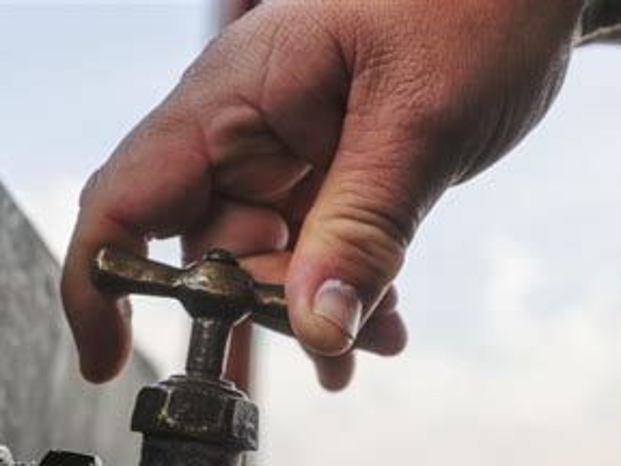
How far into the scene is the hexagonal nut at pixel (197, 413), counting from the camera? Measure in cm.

41

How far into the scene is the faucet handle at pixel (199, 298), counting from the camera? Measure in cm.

42

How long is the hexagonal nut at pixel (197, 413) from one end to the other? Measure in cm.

3

